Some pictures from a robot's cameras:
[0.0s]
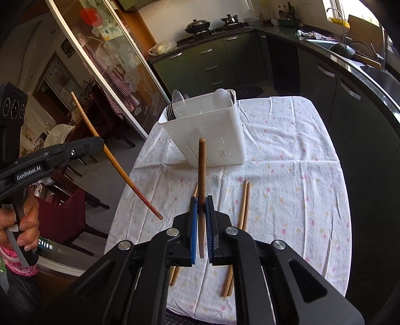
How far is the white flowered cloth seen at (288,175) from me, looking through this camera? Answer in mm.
285
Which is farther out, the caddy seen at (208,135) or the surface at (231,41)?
surface at (231,41)
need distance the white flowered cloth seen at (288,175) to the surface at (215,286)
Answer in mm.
265
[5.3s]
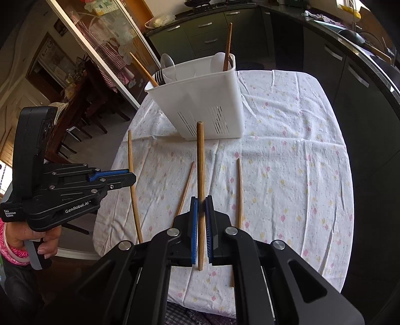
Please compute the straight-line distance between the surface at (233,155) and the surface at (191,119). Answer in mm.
104
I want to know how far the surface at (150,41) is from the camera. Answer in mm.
1291
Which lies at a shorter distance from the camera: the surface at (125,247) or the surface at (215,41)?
surface at (125,247)
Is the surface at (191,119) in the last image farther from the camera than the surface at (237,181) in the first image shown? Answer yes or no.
No.
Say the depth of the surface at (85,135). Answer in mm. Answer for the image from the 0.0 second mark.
2015
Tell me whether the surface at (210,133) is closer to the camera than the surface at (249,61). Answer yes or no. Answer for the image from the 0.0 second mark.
Yes.
